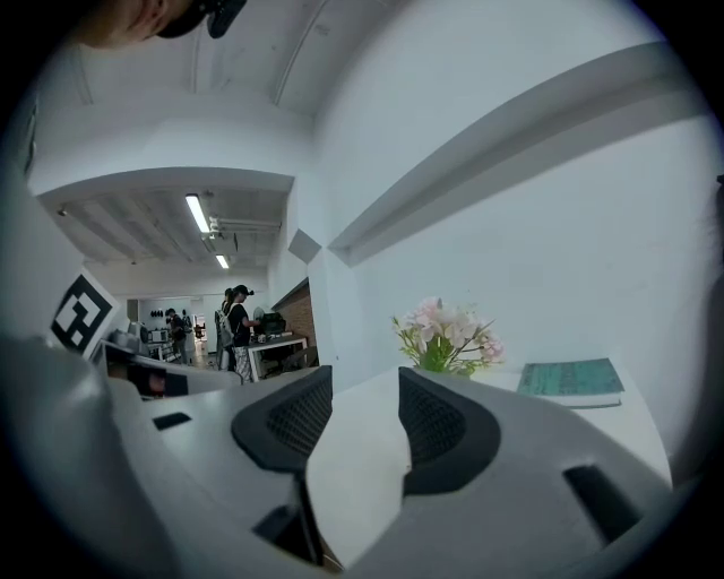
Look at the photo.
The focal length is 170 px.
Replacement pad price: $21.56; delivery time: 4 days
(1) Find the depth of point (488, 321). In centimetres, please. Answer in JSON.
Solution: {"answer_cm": 48.6}
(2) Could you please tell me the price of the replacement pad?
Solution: $21.56
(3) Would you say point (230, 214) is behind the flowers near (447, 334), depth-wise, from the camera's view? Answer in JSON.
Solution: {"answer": true}
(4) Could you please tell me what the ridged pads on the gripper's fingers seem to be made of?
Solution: Black rubber or plastic
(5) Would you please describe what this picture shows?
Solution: A wide-angle view past a gripper shows a white surface with pink and white flowers and a teal book against a white wall, with people standing in a room in the background.
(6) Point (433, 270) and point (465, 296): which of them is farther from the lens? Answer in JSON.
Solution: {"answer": "point (433, 270)"}
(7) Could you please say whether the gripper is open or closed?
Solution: Open
